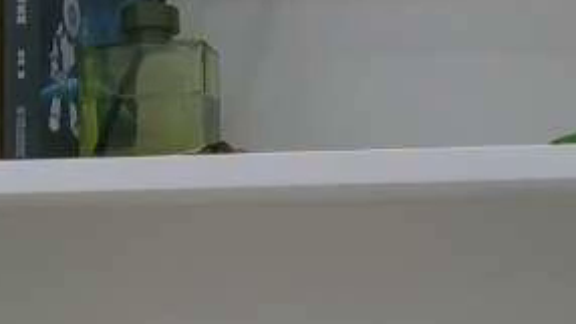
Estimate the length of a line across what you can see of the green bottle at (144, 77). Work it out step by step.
True size ≈ 9.3 cm
Opposite edges: (81, 77), (216, 77)
Size in the image = 216 - 81 = 135 px
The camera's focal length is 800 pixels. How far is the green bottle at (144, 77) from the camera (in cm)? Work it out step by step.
Distance = focal length * true size / size in the image = 800 * 9.3 / 135 = 55.1 cm
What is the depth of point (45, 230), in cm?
66.3
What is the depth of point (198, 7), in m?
0.668
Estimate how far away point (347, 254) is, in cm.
64.9
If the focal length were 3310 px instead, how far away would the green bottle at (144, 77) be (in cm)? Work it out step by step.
Distance = focal length * true size / size in the image = 3310 * 9.3 / 135 = 228.0 cm
